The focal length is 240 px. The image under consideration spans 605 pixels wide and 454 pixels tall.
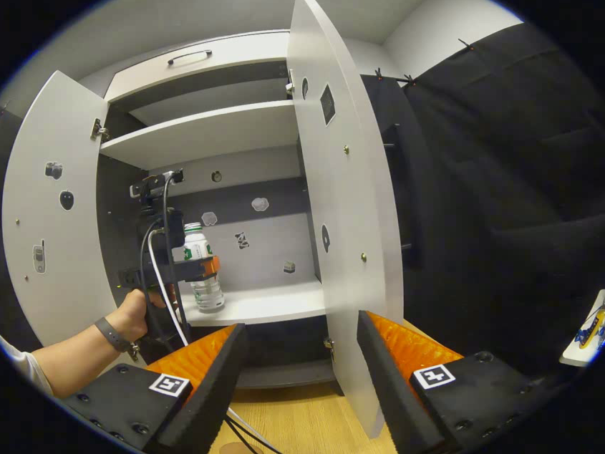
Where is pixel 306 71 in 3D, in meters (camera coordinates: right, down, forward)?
(0.007, -0.238, 0.242)

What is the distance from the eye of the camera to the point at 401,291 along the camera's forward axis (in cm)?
13.3

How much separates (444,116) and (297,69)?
0.87 m

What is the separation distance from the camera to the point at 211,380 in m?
0.07

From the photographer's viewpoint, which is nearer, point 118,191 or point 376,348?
point 376,348

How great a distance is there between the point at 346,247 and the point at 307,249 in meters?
0.49

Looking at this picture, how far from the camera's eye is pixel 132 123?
1.509 feet

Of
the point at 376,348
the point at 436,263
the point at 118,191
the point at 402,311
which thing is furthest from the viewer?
the point at 436,263

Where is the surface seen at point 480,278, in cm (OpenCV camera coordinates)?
(76.9, 24.9, 74.1)

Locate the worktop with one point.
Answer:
(303, 421)

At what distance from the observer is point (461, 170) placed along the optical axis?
78.4cm

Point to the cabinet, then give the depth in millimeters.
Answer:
(210, 134), 453 millimeters

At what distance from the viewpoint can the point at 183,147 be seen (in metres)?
0.49

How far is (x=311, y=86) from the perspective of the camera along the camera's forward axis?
0.23m

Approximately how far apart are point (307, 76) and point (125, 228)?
570 mm

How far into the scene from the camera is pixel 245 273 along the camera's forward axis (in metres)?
0.68

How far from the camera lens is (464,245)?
2.684 feet

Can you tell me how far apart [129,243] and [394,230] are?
62.2 cm

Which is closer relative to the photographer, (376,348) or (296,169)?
(376,348)
